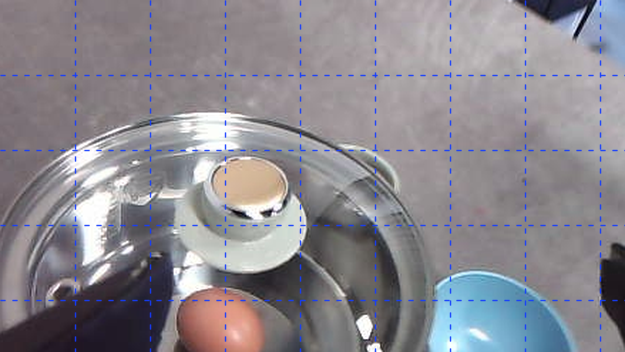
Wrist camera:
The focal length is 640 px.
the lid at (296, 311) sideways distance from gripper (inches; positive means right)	-3
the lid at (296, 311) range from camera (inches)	19
